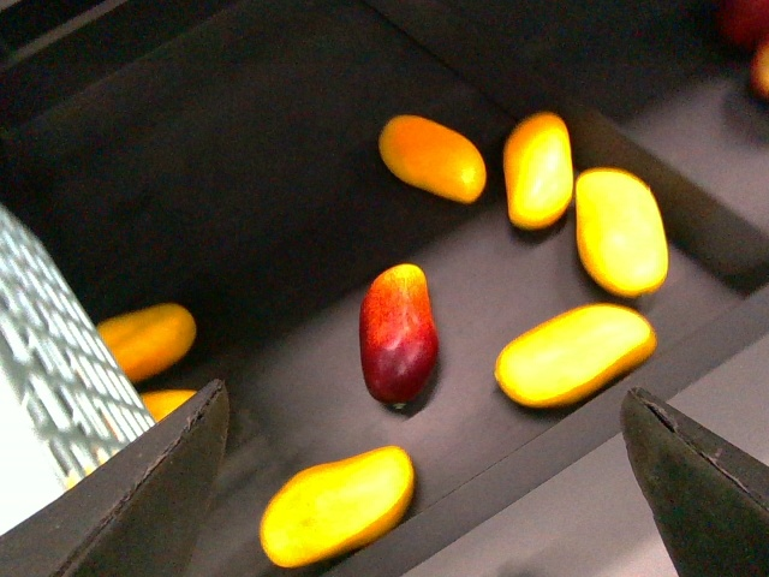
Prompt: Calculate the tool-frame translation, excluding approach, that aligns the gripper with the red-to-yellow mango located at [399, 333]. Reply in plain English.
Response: In the end effector's frame, pointing the fingers straight at the red-to-yellow mango located at [399, 333] calls for a shift of 0.002 m right and 0.137 m down.

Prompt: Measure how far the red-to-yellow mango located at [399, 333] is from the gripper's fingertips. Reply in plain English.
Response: The Euclidean distance from the gripper fingertips to the red-to-yellow mango located at [399, 333] is 0.261 m.

